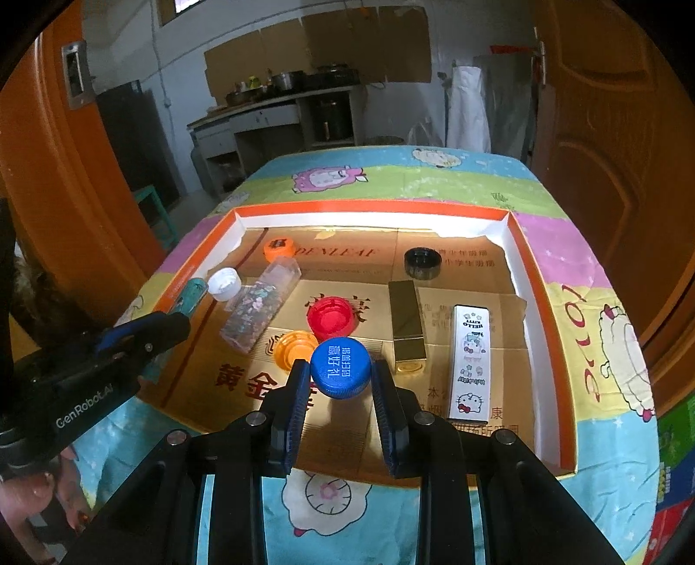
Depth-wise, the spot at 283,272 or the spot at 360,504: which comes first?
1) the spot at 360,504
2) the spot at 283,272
1)

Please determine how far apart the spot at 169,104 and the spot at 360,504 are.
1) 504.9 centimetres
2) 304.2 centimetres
2)

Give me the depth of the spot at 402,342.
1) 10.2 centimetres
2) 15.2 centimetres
2)

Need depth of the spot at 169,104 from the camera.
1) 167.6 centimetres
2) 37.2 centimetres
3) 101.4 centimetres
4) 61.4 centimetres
1)

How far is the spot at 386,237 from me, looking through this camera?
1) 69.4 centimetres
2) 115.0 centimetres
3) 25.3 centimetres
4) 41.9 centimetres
3)

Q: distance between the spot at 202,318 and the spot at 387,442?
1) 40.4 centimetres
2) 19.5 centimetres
2)

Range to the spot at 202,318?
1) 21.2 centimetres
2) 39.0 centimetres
1)

